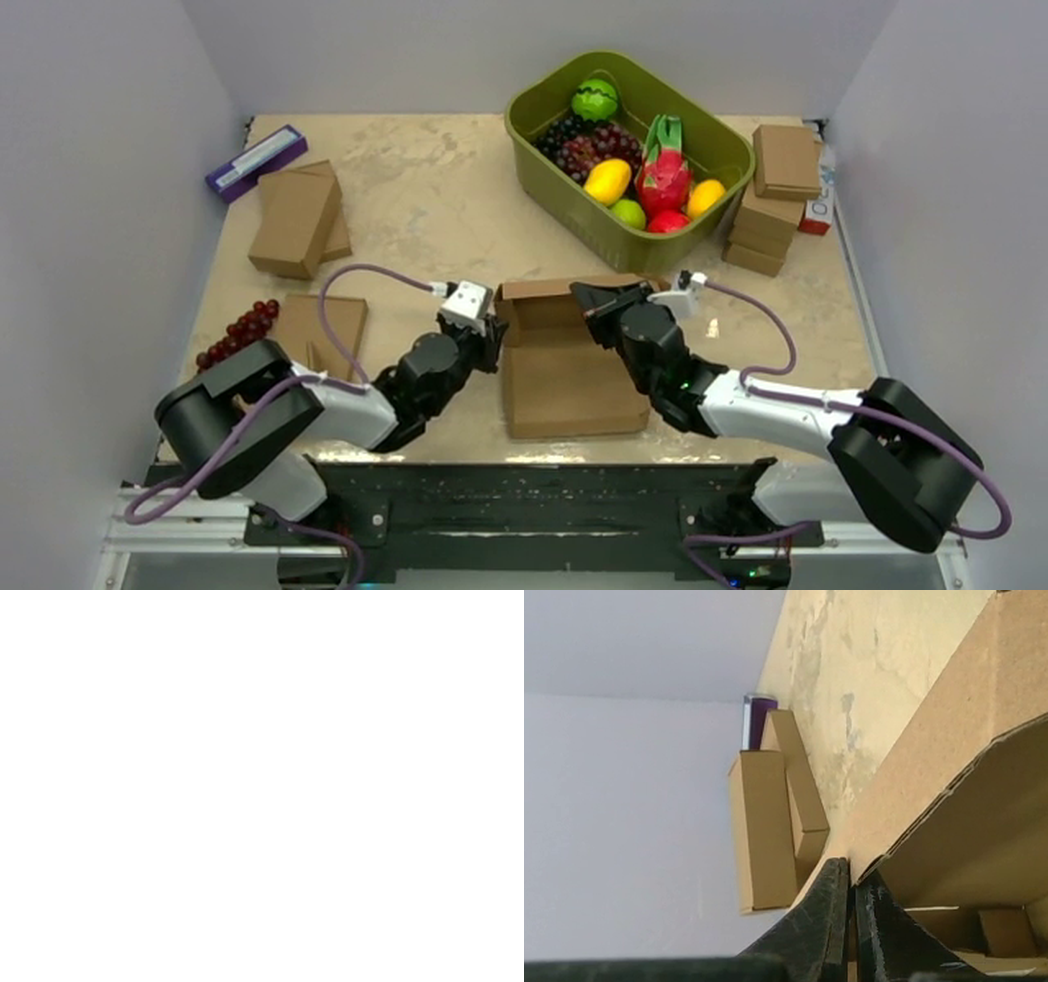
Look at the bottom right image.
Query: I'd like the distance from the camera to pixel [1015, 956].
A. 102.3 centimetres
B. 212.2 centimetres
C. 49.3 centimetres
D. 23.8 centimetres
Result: D
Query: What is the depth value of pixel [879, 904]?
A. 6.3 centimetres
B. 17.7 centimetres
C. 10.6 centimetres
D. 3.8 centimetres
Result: C
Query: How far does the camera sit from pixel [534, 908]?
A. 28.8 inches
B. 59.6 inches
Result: A
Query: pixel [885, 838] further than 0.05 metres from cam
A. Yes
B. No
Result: A
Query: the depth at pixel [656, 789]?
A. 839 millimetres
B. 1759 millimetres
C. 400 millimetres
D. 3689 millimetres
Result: A
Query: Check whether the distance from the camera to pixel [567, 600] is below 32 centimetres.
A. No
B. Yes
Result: A
